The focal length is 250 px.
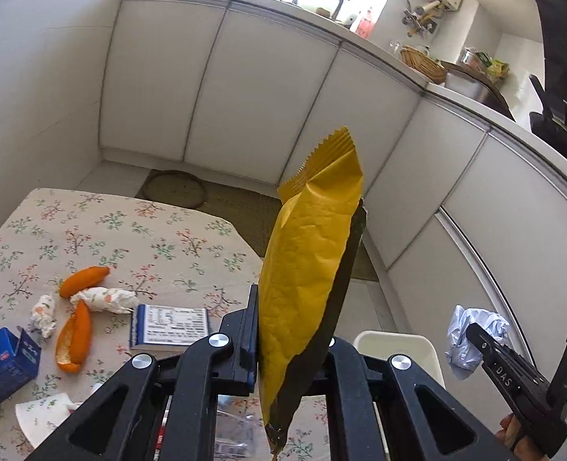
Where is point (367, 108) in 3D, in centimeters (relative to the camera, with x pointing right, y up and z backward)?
(32.7, 46.6, -83.4)

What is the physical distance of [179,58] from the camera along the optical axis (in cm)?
63.5

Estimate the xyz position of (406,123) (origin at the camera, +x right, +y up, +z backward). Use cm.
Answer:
(51.8, 44.4, -87.7)

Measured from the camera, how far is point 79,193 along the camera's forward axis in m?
0.351

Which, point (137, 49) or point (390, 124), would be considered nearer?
point (137, 49)

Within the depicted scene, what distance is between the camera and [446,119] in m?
0.678

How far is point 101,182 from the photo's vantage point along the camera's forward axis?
2.519 ft

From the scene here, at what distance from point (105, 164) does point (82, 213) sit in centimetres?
72.0

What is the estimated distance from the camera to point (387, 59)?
688 millimetres

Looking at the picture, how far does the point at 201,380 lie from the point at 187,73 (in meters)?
0.901

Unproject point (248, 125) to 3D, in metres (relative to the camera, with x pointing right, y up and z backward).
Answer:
(-0.124, 0.382, -0.843)

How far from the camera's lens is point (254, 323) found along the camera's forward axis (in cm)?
8.7

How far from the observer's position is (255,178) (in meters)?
0.999

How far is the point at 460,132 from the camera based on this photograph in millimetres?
615

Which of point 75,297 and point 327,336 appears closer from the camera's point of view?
point 327,336

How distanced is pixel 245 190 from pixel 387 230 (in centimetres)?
61.5

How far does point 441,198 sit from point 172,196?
942 mm

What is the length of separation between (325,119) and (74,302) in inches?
35.93

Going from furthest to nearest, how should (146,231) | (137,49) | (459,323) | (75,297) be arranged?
1. (137,49)
2. (146,231)
3. (75,297)
4. (459,323)

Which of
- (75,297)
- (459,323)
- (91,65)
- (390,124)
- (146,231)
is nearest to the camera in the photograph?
(459,323)

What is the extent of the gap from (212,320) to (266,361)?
0.269 m

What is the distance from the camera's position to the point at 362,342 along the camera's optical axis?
0.390m

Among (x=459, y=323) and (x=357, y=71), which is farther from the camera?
(x=357, y=71)
